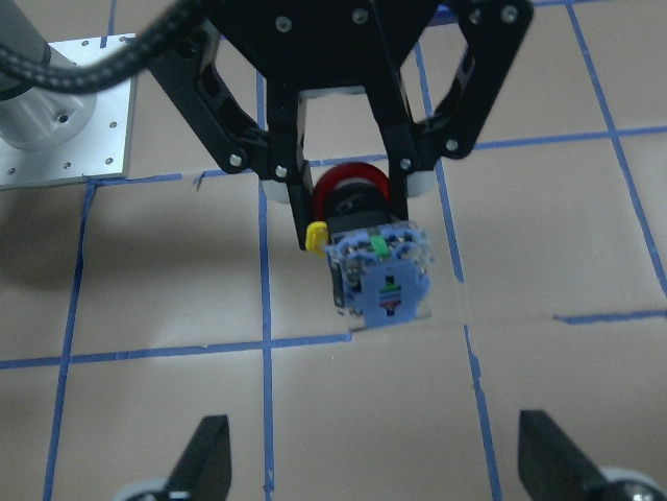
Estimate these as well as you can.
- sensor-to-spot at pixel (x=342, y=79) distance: 0.199 meters.
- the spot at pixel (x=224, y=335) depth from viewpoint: 0.584 meters.
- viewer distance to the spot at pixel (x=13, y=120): 0.647 meters.
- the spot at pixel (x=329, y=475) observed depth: 0.520 meters.
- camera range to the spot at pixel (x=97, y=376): 0.577 meters.
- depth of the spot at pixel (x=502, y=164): 0.644 meters.
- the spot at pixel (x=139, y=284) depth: 0.616 meters.
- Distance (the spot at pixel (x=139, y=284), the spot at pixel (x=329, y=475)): 0.331 meters.
